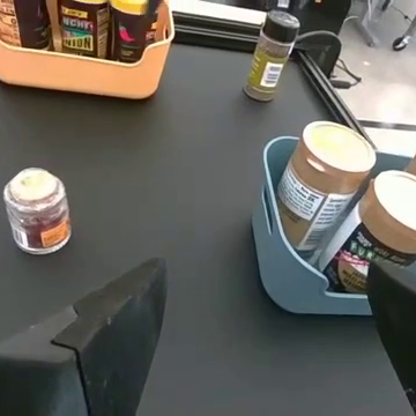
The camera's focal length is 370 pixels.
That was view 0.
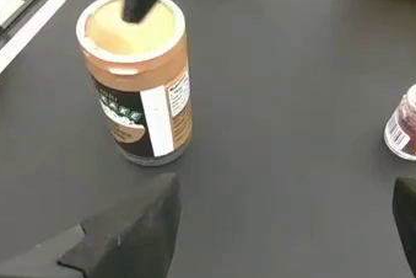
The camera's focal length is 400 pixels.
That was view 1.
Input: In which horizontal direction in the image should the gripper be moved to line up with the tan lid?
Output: left
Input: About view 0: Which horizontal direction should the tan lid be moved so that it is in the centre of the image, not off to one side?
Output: left
